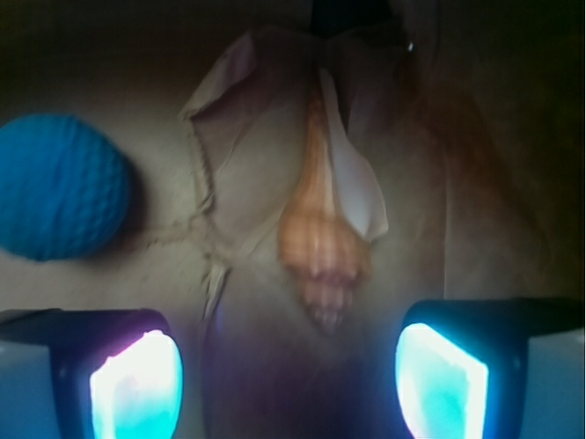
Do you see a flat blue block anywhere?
No.
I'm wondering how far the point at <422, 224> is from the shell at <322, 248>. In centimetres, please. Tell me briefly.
Roughly 4.7cm.
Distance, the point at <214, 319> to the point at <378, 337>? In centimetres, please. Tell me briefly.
Roughly 6.1cm.
